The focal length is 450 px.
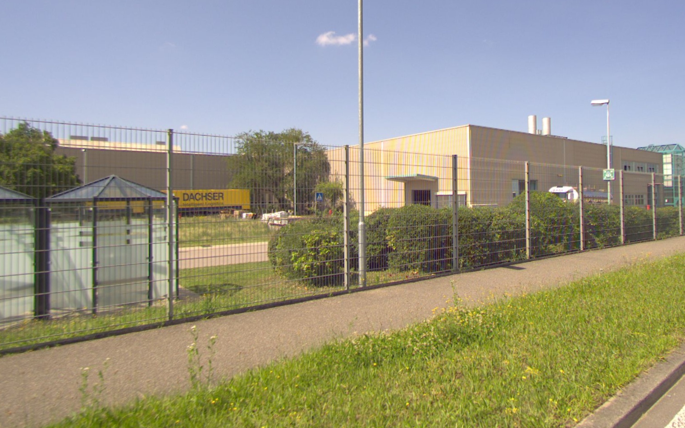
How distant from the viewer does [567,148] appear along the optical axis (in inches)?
2356

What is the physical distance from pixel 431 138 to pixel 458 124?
4334 millimetres

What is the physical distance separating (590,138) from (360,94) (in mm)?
67475

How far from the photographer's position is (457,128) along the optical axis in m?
49.7

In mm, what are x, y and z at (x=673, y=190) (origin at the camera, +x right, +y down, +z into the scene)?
(11374, -751, 14767)

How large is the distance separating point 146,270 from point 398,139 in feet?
166

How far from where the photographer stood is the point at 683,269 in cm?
706

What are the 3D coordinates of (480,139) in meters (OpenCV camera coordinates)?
(15.60, -8.11, 49.36)

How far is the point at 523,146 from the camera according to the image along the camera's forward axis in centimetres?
5409

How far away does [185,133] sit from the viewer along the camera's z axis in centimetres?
527

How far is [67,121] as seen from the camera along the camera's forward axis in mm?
4536

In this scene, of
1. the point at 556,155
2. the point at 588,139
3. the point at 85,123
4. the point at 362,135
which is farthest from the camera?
the point at 588,139

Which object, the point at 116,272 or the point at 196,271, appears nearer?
the point at 116,272

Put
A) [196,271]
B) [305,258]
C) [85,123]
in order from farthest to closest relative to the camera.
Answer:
1. [196,271]
2. [305,258]
3. [85,123]

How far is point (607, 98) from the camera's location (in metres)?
24.6

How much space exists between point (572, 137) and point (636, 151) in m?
20.8

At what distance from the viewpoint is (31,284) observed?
30.9 ft

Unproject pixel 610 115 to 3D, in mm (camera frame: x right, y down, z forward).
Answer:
(15328, -5396, 24545)

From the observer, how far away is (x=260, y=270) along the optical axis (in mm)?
14895

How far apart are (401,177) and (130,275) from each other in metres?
47.3

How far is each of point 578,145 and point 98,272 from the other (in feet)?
215

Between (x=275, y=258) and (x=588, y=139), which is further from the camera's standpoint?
(x=588, y=139)

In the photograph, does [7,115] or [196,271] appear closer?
[7,115]
